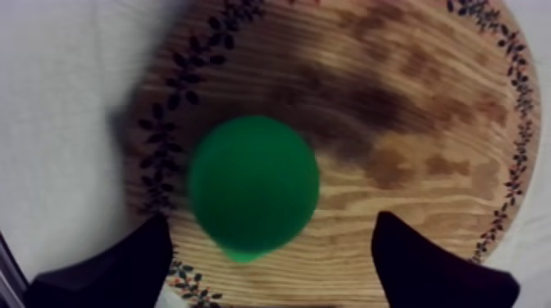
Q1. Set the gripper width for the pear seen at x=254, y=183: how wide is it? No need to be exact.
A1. 6 centimeters.

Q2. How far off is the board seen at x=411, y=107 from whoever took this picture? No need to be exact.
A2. 18 centimeters.

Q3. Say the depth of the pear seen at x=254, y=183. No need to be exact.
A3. 13 centimeters.

